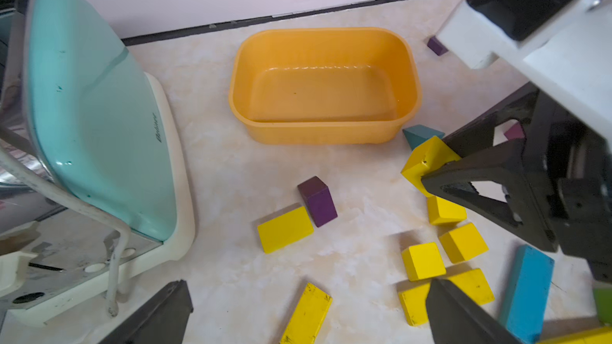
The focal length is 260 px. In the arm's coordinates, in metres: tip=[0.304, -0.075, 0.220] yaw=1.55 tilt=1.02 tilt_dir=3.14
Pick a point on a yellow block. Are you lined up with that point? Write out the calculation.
Yellow block: pixel (304, 326)
Spot straight below the gripper: (314, 310)
Error right in the picture ≈ -0.010 m
Error up in the picture ≈ -0.012 m
Picture right, in the arm's axes = (cos(yaw), sin(yaw)) = (cos(1.55), sin(1.55)) = (0.021, 1.000)
Picture up, in the arm's axes = (-sin(yaw), cos(yaw)) = (-1.000, 0.021)
Move = error right · picture right + error up · picture up = -0.010 · (0.021, 1.000) + (-0.012) · (-1.000, 0.021) = (0.012, -0.010) m
Target = tip + move = (0.304, -0.075) + (0.012, -0.010) = (0.316, -0.085) m
Distance to move = √(0.012² + (-0.010)²) = 0.016 m
Lined up (within 0.02 m)? 0.016 < 0.02, so yes
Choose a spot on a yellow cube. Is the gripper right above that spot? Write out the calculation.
Yellow cube: pixel (423, 261)
Spot straight below the gripper: (314, 310)
Error right in the picture ≈ 0.114 m
Error up in the picture ≈ 0.040 m
Picture right, in the arm's axes = (cos(yaw), sin(yaw)) = (cos(1.55), sin(1.55)) = (0.021, 1.000)
Picture up, in the arm's axes = (-sin(yaw), cos(yaw)) = (-1.000, 0.021)
Move = error right · picture right + error up · picture up = 0.114 · (0.021, 1.000) + 0.040 · (-1.000, 0.021) = (-0.038, 0.115) m
Target = tip + move = (0.304, -0.075) + (-0.038, 0.115) = (0.266, 0.040) m
Distance to move = √((-0.038)² + 0.115²) = 0.121 m
Lined up (within 0.02 m)? 0.121 ≥ 0.02, so no
